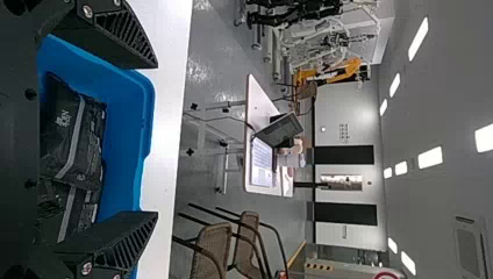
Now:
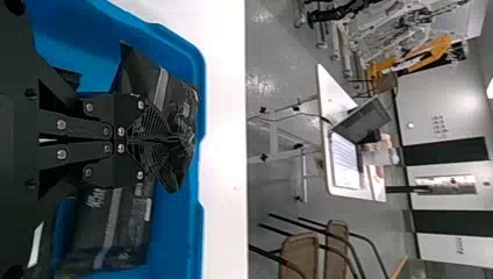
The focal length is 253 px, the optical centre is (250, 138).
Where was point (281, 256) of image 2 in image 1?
[197, 244]
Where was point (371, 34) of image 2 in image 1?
[301, 44]
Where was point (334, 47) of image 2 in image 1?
[268, 49]
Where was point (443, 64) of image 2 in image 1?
[353, 81]
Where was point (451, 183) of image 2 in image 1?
[346, 180]
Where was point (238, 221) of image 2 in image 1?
[166, 218]
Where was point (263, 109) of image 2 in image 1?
[194, 106]
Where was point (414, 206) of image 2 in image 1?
[316, 199]
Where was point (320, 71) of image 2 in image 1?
[250, 82]
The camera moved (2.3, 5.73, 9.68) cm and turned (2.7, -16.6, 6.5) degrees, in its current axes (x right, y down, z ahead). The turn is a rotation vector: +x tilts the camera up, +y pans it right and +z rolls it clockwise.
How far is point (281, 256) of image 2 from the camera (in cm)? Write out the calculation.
Match in image 1: (197, 244)
Lens distortion: small
Corrected for the turn = (197, 244) rotated by (-2.7, 16.6, -6.5) degrees = (284, 258)
Disparity in x = 284 − 281 = 3 px, too small to triangulate
Estimated depth ≈ 113.3 cm
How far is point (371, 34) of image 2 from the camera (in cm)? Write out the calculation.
Match in image 1: (301, 44)
Lens distortion: small
Corrected for the turn = (301, 44) rotated by (-2.7, 16.6, -6.5) degrees = (371, 39)
Disparity in y = 39 − 34 = 5 px, too small to triangulate
Estimated depth ≈ 468.5 cm
